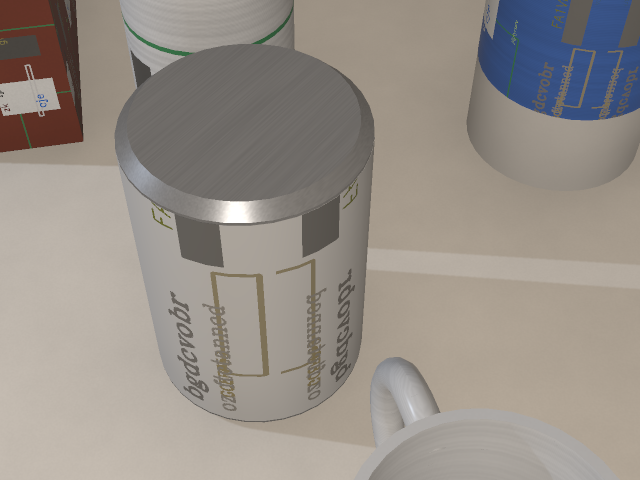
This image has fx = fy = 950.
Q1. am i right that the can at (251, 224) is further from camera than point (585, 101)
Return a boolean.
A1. false

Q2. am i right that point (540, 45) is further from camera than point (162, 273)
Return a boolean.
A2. true

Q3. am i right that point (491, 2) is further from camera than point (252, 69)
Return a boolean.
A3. true

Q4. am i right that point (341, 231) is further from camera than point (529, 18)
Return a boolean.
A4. false

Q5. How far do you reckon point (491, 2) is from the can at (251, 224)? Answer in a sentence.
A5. The vector from point (491, 2) to the can at (251, 224) has a length of 172 mm.

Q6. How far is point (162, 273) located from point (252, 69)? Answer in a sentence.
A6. Taking depth into account, point (162, 273) and point (252, 69) are 66 mm apart.

